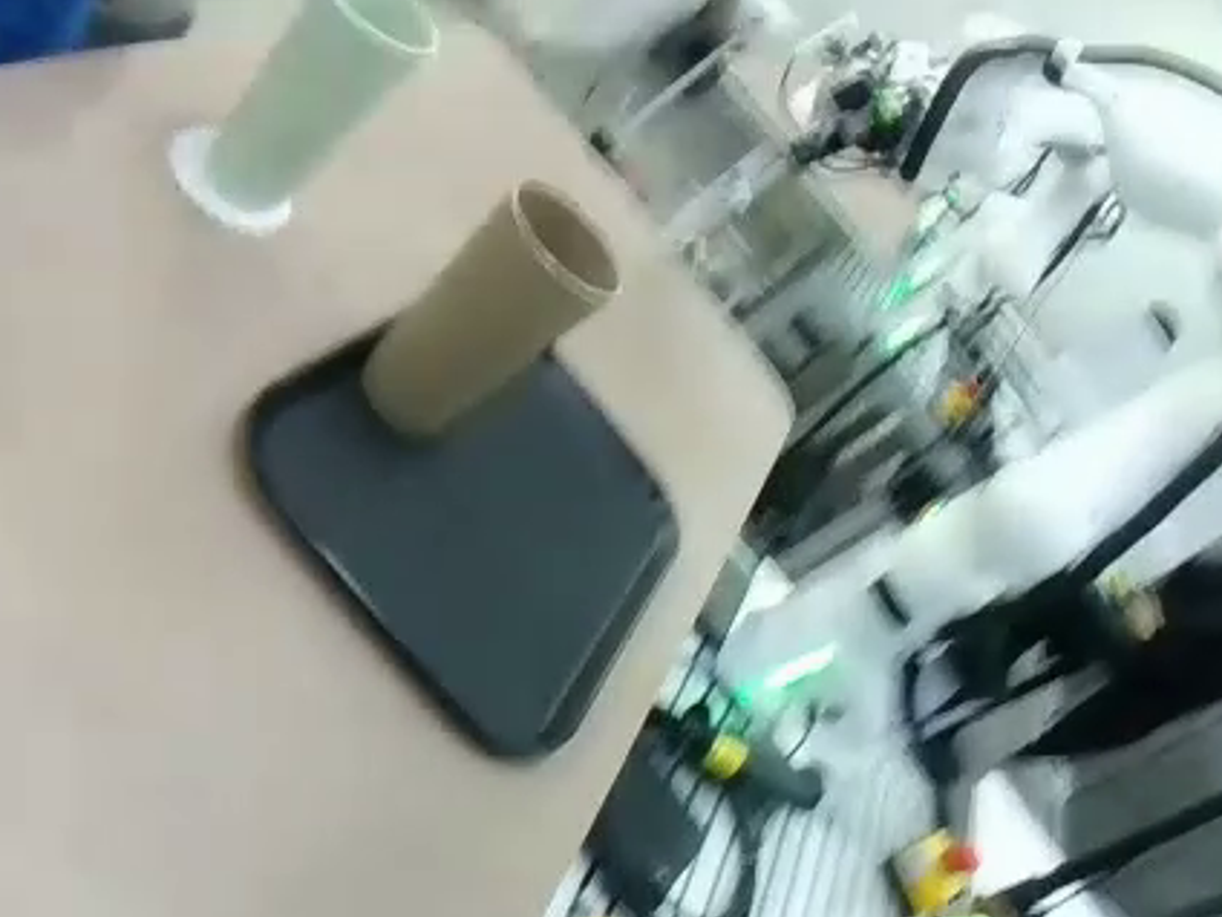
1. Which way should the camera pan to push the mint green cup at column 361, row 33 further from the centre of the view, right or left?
Right
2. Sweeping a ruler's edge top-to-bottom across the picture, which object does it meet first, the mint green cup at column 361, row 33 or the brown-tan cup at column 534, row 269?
The mint green cup
